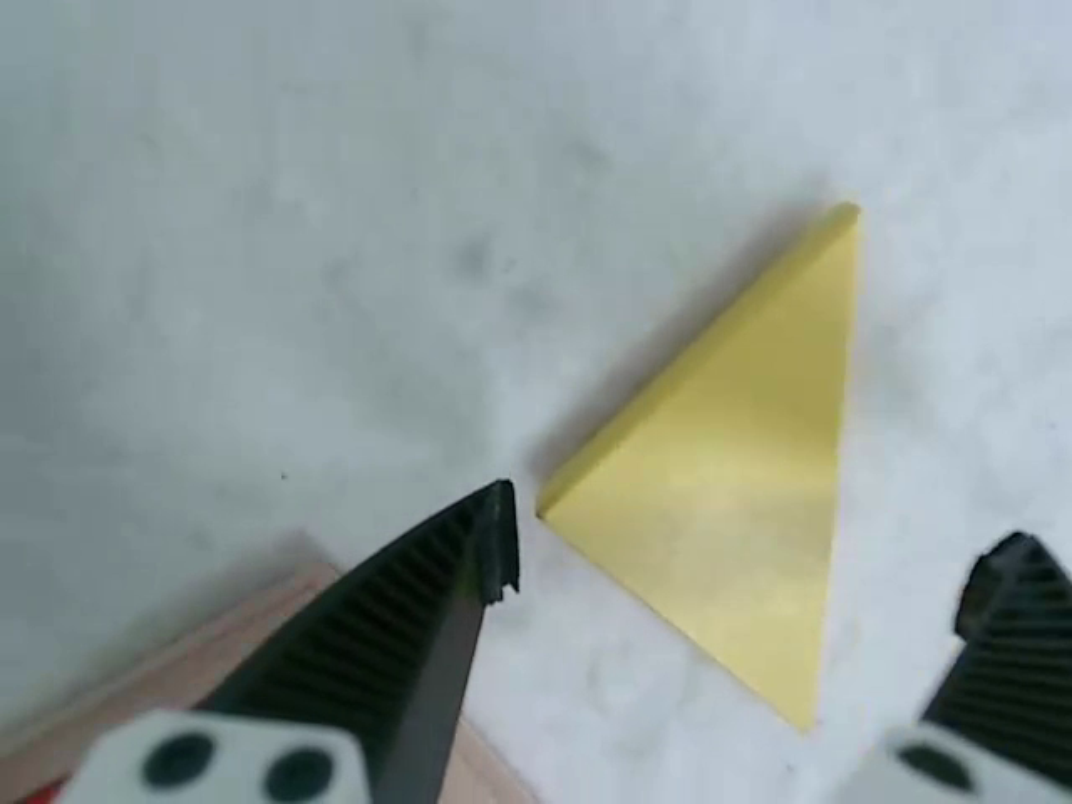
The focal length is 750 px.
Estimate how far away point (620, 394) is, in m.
0.134
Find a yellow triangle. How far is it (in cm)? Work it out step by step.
Position in the image: (700, 498)
Endpoints: (590, 442), (837, 467)
Size in the image = sqrt((837 - 590)^2 + (467 - 442)^2) = 248 px
Real size ≈ 4.5 cm
Distance from the camera = focal length * real size / size in the image = 750 * 4.5 / 248 = 13.6 cm
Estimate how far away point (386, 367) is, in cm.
13.2
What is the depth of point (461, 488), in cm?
14.0
